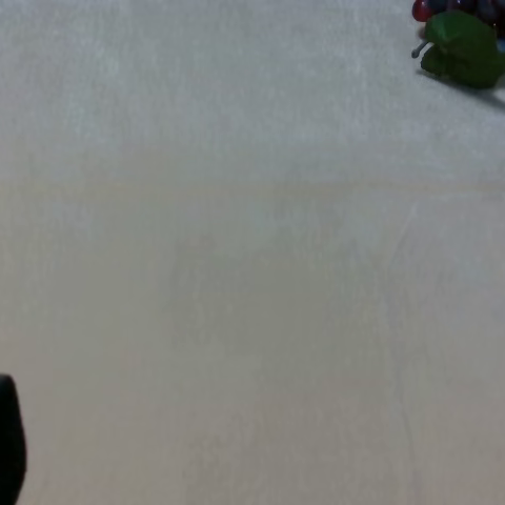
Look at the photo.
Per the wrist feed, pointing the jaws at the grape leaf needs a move up.
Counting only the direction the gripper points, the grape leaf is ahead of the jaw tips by 35.3 centimetres.
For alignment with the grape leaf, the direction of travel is right.
